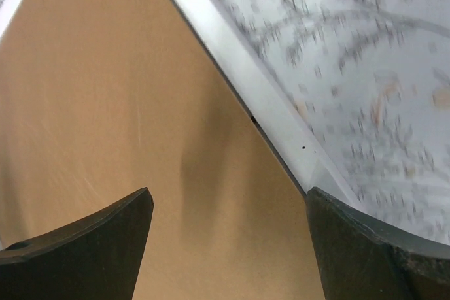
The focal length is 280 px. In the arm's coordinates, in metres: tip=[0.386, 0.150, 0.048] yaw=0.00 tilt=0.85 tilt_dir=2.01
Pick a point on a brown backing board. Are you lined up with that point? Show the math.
Brown backing board: at (104, 116)
Going straight down, the gripper lands at: (243, 186)
Gap right in the picture ≈ -0.109 m
Gap up in the picture ≈ 0.043 m
Picture right, in the arm's axes = (cos(yaw), sin(yaw)) = (cos(0.00), sin(0.00)) = (1.000, 0.000)
Picture up, in the arm's axes = (-sin(yaw), cos(yaw)) = (0.000, 1.000)
Move = gap right · picture right + gap up · picture up = -0.109 · (1.000, 0.000) + 0.043 · (0.000, 1.000) = (-0.109, 0.043) m
Target = tip + move = (0.386, 0.150) + (-0.109, 0.043) = (0.277, 0.193) m
Distance to move = √((-0.109)² + 0.043²) = 0.117 m
Lined up (within 0.02 m)? 0.117 ≥ 0.02, so no
